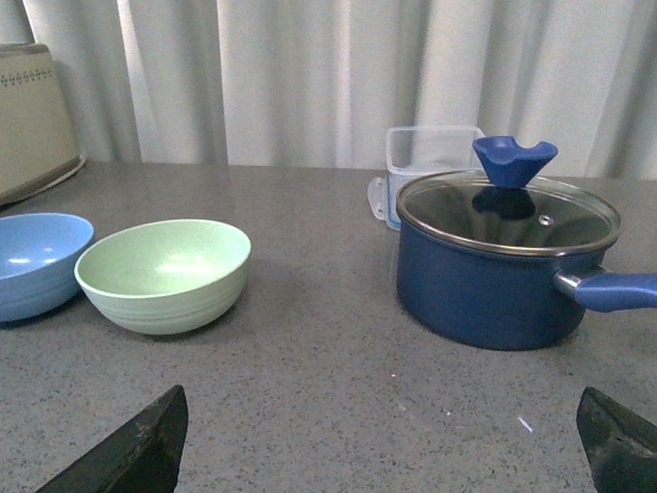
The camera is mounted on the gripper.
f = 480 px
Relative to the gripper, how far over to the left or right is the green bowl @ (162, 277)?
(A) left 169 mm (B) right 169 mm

A

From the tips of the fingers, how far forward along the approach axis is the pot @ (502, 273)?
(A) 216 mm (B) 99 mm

A

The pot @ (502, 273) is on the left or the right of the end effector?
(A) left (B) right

B

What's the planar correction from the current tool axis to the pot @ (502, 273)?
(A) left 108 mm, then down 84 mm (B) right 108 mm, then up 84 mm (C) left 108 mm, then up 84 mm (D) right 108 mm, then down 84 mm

D

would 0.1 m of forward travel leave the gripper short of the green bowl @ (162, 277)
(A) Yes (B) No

A

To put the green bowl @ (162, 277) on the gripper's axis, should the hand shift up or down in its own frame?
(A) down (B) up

A

